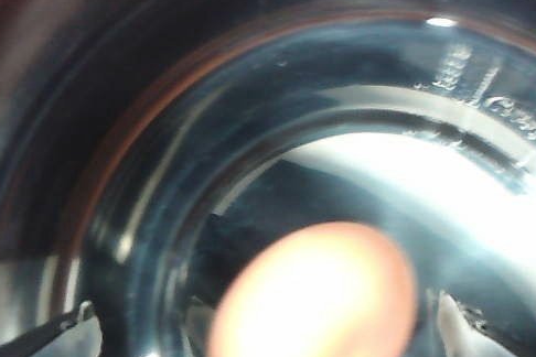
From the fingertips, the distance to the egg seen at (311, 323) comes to 3 centimeters.
